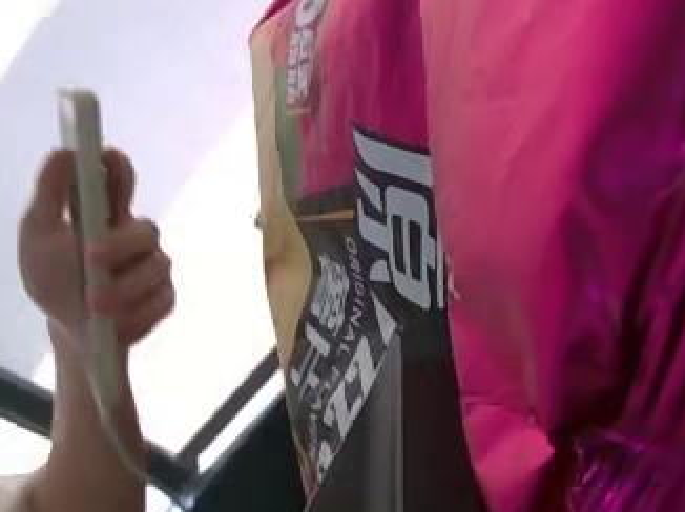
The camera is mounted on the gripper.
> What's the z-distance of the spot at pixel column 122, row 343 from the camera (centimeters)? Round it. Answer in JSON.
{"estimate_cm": 51}
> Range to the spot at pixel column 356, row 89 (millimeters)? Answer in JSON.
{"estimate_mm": 118}
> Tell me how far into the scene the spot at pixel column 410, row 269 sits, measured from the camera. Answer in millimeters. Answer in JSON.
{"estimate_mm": 110}
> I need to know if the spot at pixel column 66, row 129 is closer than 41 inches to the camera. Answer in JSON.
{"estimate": true}
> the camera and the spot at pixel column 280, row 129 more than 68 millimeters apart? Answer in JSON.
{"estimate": true}
